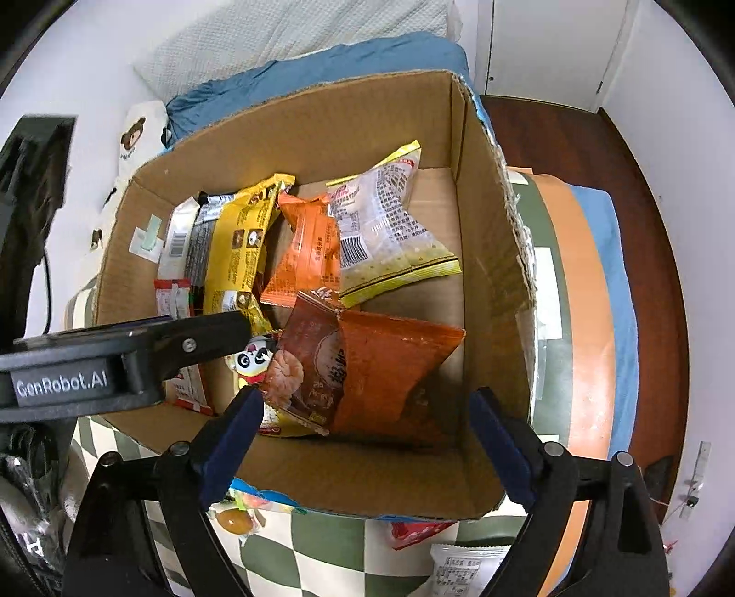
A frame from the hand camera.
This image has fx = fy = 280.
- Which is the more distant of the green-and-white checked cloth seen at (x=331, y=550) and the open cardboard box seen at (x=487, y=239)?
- I think the green-and-white checked cloth.
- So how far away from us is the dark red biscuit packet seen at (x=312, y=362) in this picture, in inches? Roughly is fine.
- The dark red biscuit packet seen at (x=312, y=362) sits about 8 inches away.
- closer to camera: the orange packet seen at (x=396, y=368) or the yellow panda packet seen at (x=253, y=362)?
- It looks like the orange packet is nearer.
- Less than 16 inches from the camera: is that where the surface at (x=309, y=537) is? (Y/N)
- Y.
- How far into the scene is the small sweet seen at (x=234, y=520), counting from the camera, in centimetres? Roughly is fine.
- About 22 centimetres.
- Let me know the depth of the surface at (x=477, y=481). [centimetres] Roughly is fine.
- Roughly 11 centimetres from the viewpoint.
